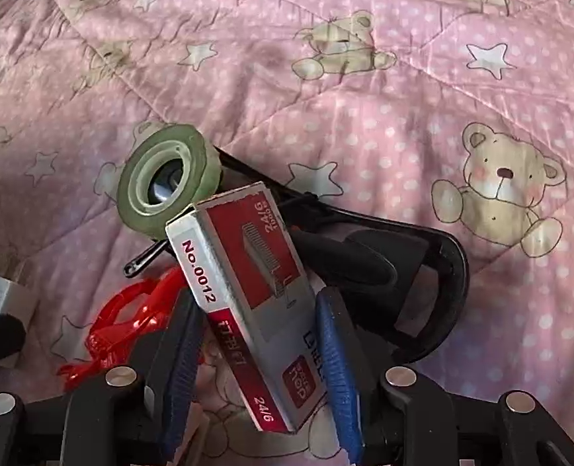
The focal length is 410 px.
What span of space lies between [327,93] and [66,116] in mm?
181

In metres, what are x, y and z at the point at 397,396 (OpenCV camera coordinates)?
(0.022, 0.033, 0.075)

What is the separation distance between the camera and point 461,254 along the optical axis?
12.2 centimetres

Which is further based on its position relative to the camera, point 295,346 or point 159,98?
point 159,98

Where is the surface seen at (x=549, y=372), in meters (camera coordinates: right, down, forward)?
(0.094, 0.052, 0.118)

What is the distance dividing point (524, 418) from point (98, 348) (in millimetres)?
146

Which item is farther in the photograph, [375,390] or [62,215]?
[62,215]

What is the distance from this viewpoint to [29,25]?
0.332 metres

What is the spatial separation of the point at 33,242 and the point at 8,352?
2.75 inches

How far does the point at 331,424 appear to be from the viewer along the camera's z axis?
129mm

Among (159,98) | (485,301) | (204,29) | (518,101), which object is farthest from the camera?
(204,29)

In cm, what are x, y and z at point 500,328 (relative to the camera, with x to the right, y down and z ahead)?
(7.8, 3.6, 13.1)

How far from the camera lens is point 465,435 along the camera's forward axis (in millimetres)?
68

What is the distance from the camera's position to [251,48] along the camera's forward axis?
229 millimetres

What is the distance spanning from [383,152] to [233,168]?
67 mm

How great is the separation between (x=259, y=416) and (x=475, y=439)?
6.1cm

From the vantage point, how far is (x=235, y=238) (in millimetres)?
106

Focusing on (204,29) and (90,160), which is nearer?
(90,160)

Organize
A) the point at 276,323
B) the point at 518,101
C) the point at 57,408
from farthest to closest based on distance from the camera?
the point at 518,101
the point at 276,323
the point at 57,408

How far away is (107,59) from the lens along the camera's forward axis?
26.7 centimetres

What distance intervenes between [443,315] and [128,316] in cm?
12.2

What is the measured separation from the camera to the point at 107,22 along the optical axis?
29.5 cm

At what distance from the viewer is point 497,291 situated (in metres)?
0.137
